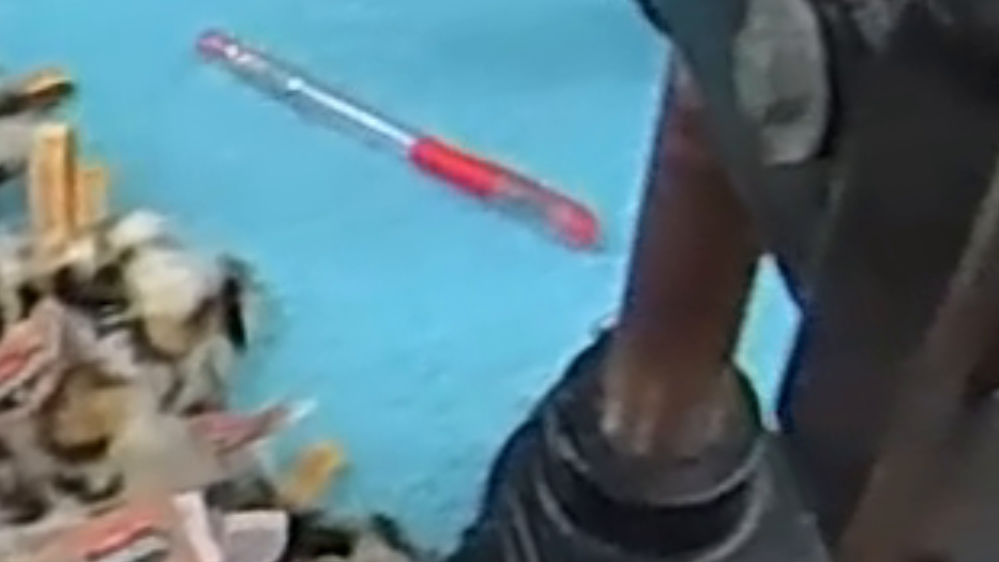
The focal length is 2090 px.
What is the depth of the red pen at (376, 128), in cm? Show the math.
Edge pixels: (197, 41), (603, 240)
Physical size across the line of sight ≈ 14.6 cm
Size in the image = √((603 − 197)² + (240 − 41)²) = 452 px
Depth = focal length × physical size ÷ size in the image = 2090 × 14.6 ÷ 452 = 67.5 cm
